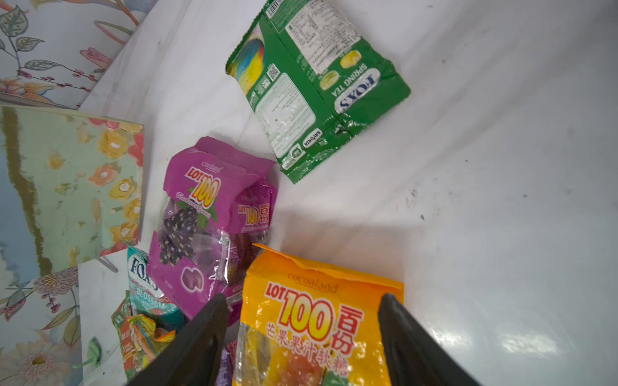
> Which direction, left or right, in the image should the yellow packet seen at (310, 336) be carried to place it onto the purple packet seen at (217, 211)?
Left
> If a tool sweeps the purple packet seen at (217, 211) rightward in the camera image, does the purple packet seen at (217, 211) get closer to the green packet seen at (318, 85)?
Yes
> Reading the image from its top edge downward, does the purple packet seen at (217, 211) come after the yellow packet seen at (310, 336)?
No
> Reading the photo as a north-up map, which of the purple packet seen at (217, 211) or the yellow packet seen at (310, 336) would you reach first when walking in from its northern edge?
The purple packet
